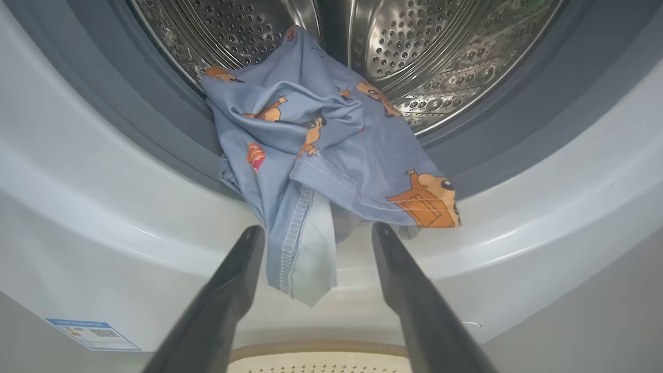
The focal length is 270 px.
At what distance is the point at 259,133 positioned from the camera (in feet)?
0.519

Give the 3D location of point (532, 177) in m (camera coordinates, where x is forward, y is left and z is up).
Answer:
(0.204, -0.150, 0.007)

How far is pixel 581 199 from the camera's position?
0.700 feet

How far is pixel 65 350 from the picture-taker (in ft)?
1.089

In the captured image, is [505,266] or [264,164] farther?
[505,266]

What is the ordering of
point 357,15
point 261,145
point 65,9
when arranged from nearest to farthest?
point 65,9, point 261,145, point 357,15

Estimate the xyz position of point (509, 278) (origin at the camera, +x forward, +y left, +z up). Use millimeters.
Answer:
(270, -175, -91)

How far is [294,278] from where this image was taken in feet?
0.530

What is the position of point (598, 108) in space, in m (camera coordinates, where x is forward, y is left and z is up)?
(0.165, -0.166, 0.049)

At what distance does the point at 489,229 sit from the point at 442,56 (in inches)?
13.98

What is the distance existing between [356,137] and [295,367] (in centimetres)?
27.5

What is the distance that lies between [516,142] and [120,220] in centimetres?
27.8

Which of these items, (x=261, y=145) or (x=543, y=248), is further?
(x=543, y=248)

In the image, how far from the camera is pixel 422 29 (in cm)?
45.3

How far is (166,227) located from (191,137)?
0.083m

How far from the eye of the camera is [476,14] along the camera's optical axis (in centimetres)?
42.3

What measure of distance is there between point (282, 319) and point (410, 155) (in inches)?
8.52

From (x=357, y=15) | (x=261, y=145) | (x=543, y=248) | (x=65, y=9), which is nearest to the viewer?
(x=65, y=9)

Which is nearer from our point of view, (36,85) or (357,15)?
(36,85)

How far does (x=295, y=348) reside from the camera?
0.281 m

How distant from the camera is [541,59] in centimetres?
19.6

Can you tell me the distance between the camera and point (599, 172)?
7.96 inches

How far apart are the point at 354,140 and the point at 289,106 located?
45 millimetres
